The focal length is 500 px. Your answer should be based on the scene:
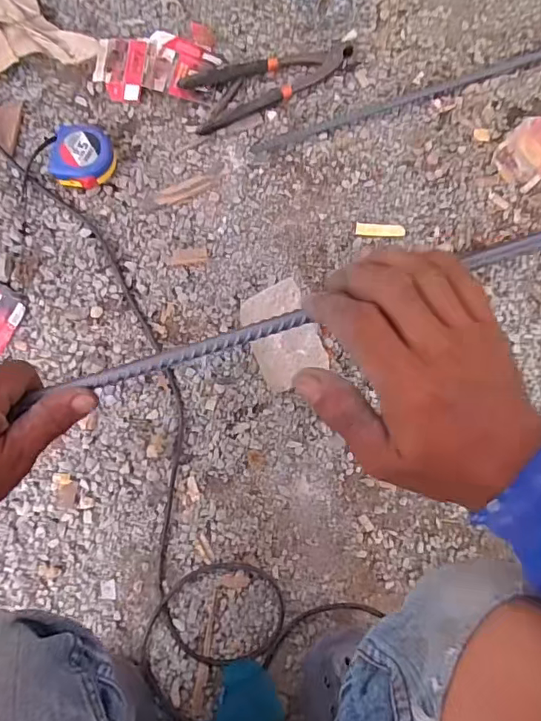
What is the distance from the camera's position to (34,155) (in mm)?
609

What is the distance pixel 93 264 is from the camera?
59.9 cm

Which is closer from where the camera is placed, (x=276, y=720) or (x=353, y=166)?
(x=276, y=720)

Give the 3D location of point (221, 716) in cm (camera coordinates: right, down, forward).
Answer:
(-5.3, 38.2, 53.9)

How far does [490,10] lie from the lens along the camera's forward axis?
0.647 m

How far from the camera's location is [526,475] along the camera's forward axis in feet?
0.779

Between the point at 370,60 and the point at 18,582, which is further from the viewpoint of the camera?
the point at 370,60

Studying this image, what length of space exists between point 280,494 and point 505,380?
0.388 m

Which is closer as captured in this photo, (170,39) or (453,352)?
(453,352)

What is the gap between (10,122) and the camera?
61.0 cm

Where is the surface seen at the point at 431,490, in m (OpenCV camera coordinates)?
(0.079, 0.064, 0.248)

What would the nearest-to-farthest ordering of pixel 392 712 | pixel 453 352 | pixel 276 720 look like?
pixel 453 352
pixel 392 712
pixel 276 720

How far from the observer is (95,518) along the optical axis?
0.571 meters

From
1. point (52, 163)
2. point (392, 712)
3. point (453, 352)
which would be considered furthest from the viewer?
point (52, 163)

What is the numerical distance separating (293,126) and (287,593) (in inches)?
21.99

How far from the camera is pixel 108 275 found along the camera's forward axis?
0.600 m

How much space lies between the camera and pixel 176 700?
0.549m

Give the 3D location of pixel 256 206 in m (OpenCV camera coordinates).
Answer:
(-0.018, -0.191, 0.620)

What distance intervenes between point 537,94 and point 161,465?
2.161 ft

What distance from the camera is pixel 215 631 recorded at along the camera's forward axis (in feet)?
1.843

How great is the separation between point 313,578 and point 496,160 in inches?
21.93

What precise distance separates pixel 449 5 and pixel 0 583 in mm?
887

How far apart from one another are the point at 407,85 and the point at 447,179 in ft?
0.433
